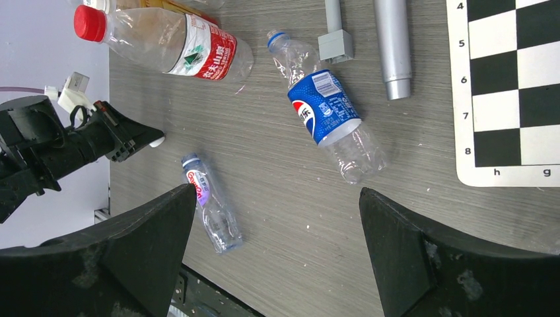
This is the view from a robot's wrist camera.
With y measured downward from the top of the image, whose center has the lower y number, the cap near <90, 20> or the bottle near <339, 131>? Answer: the cap
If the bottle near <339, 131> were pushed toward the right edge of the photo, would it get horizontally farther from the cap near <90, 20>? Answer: yes
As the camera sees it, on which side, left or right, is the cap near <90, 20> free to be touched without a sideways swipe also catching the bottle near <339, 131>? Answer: left
